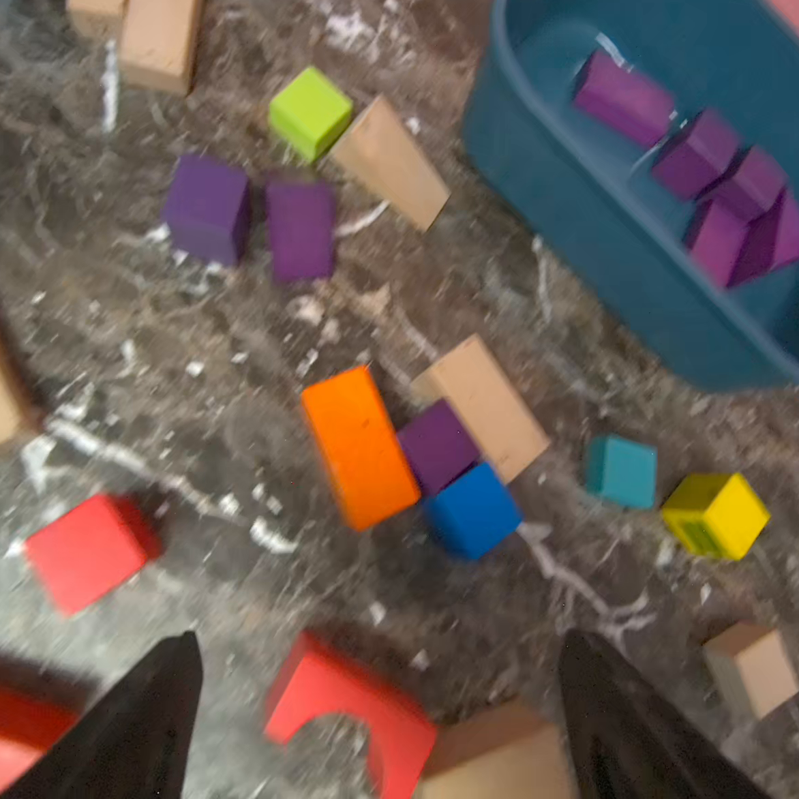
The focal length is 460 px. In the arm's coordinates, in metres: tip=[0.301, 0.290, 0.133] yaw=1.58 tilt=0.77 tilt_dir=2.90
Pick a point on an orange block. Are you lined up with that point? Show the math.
Orange block: at (356, 448)
Where the gripper would land if lowered straight down: (315, 598)
Error right in the image: about 0.012 m
Error up in the image: about 0.057 m
Image right, in the arm's axes = (cos(yaw), sin(yaw)) = (cos(1.58), sin(1.58)) = (-0.009, 1.000)
Image up, in the arm's axes = (-sin(yaw), cos(yaw)) = (-1.000, -0.009)
Move = error right * image right + error up * image up = 0.012 * (-0.009, 1.000) + 0.057 * (-1.000, -0.009) = (-0.057, 0.011) m
Target = tip + move = (0.301, 0.290) + (-0.057, 0.011) = (0.244, 0.301) m
Length of the move = sqrt((-0.057)^2 + 0.011^2) = 0.058 m
Lined up (within 0.02 m)? 0.058 >= 0.02, so no
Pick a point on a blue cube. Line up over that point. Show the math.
Blue cube: at (472, 511)
Where the gripper would land if lowered straight down: (315, 598)
Error right in the image: about 0.062 m
Error up in the image: about 0.034 m
Image right, in the arm's axes = (cos(yaw), sin(yaw)) = (cos(1.58), sin(1.58)) = (-0.009, 1.000)
Image up, in the arm's axes = (-sin(yaw), cos(yaw)) = (-1.000, -0.009)
Move = error right * image right + error up * image up = 0.062 * (-0.009, 1.000) + 0.034 * (-1.000, -0.009) = (-0.035, 0.062) m
Target = tip + move = (0.301, 0.290) + (-0.035, 0.062) = (0.266, 0.352) m
Length of the move = sqrt((-0.035)^2 + 0.062^2) = 0.071 m
Lined up before moving (within 0.02 m)? 0.071 >= 0.02, so no
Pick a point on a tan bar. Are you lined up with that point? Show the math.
Tan bar: at (494, 405)
Where the gripper would land if lowered straight down: (315, 598)
Error right in the image: about 0.075 m
Error up in the image: about 0.078 m
Image right, in the arm's axes = (cos(yaw), sin(yaw)) = (cos(1.58), sin(1.58)) = (-0.009, 1.000)
Image up, in the arm's axes = (-sin(yaw), cos(yaw)) = (-1.000, -0.009)
Move = error right * image right + error up * image up = 0.075 * (-0.009, 1.000) + 0.078 * (-1.000, -0.009) = (-0.079, 0.074) m
Target = tip + move = (0.301, 0.290) + (-0.079, 0.074) = (0.222, 0.364) m
Length of the move = sqrt((-0.079)^2 + 0.074^2) = 0.108 m
Lined up (within 0.02 m)? 0.108 >= 0.02, so no
